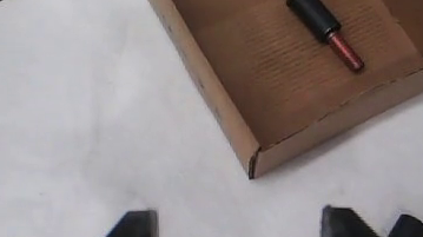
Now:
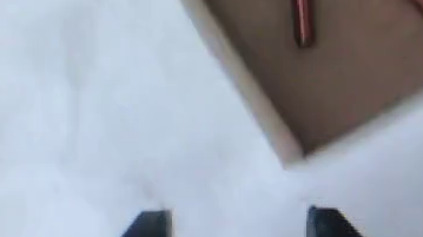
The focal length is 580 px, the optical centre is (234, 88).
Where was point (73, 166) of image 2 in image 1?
[88, 168]
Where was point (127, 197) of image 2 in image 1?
[127, 192]
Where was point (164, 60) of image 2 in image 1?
[163, 96]
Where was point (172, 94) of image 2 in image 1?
[168, 120]
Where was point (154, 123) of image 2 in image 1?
[153, 139]
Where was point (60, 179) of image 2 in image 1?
[77, 177]
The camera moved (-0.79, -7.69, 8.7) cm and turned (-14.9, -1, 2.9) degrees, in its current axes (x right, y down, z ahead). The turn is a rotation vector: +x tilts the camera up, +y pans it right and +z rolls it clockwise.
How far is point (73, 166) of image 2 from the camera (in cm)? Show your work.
Match in image 1: (88, 168)
Lens distortion: small
With the camera's turn undone = (88, 168) rotated by (14.9, 1, -2.9) degrees = (100, 23)
Shift in y = 23 - 166 = -143 px
Pixels from centre = 23 - 88 = -65 px
Depth = (focal length × move down - pixels from centre × move ahead) / shift = (580 × (-7.69) - (-65) × 8.7) / (-143) = (-4460.2 - (-565.5)) / (-143) = -3894.7 / (-143) = 27.2 cm
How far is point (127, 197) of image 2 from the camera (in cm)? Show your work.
Match in image 1: (127, 192)
Lens distortion: small
With the camera's turn undone = (127, 192) rotated by (14.9, 1, -2.9) degrees = (140, 45)
Shift in y = 45 - 197 = -152 px
Pixels from centre = 45 - 88 = -43 px
Depth = (focal length × move down - pixels from centre × move ahead) / shift = (580 × (-7.69) - (-43) × 8.7) / (-152) = (-4460.2 - (-374.1)) / (-152) = -4086.1 / (-152) = 26.9 cm
